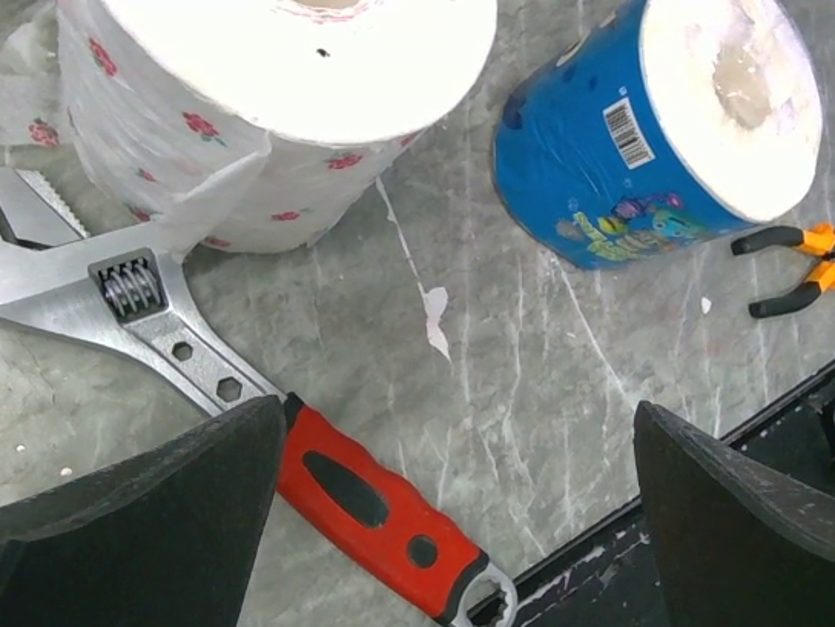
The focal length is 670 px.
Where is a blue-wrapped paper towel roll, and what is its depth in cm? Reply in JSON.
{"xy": [663, 128], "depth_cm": 24.1}
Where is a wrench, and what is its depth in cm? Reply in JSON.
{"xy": [89, 289], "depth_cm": 21.7}
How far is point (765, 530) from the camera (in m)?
0.08
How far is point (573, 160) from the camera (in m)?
0.28
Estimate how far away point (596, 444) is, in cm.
33.2
